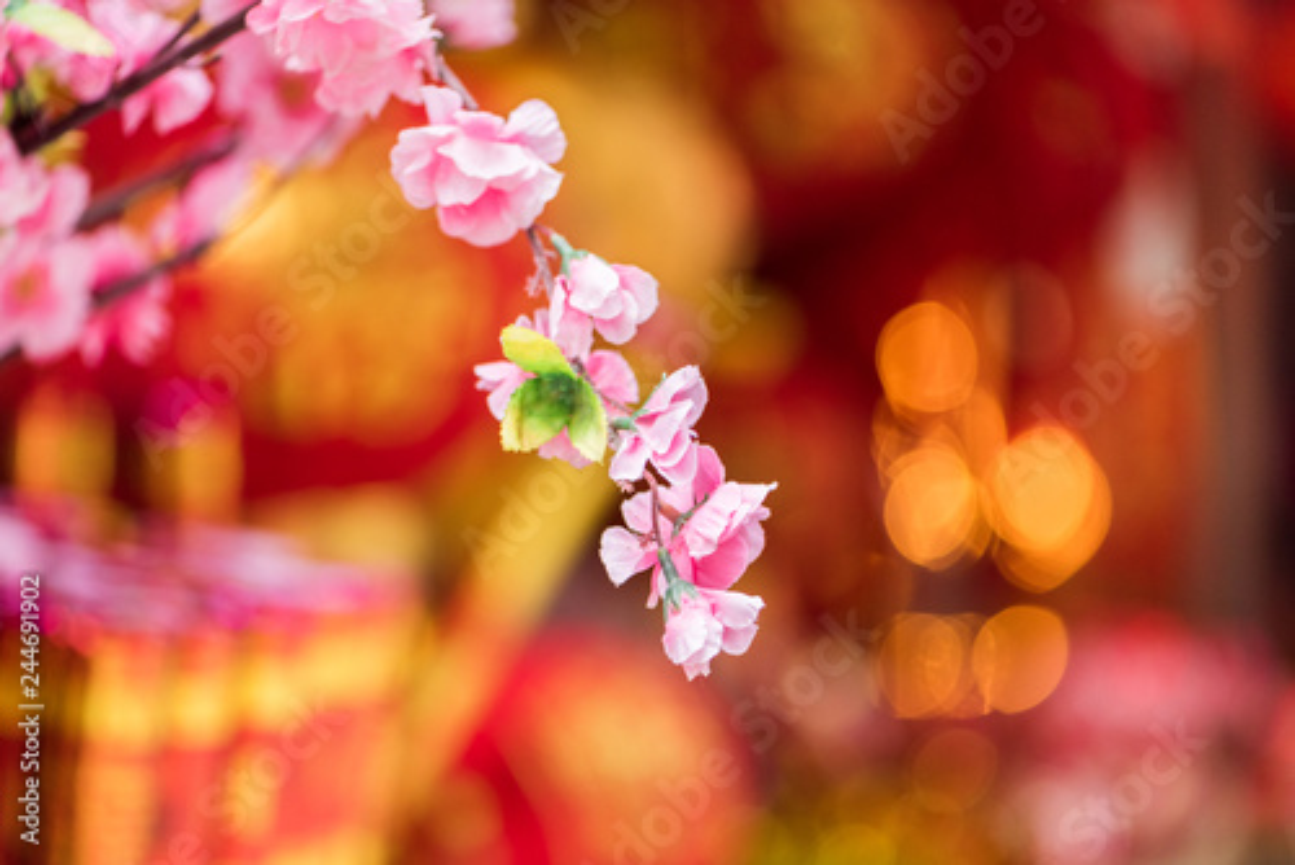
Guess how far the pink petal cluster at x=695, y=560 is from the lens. approximately 49.1 centimeters
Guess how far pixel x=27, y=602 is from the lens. approximately 70.5 centimeters
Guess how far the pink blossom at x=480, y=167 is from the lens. approximately 48.9 centimeters
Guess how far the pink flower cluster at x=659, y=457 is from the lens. approximately 47.9 centimeters
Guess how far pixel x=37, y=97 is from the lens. approximately 57.3 centimeters
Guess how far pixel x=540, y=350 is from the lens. approximately 47.8 centimeters
